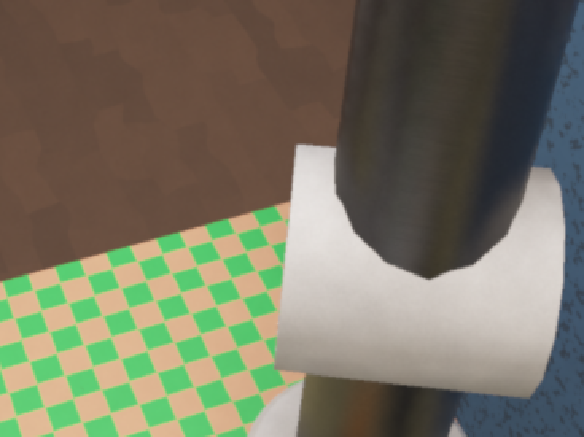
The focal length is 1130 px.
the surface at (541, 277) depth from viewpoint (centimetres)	41.3
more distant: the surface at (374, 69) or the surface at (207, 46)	surface at (207, 46)
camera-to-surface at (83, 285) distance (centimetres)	68.2
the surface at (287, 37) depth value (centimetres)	188.3
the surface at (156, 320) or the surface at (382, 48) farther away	surface at (156, 320)
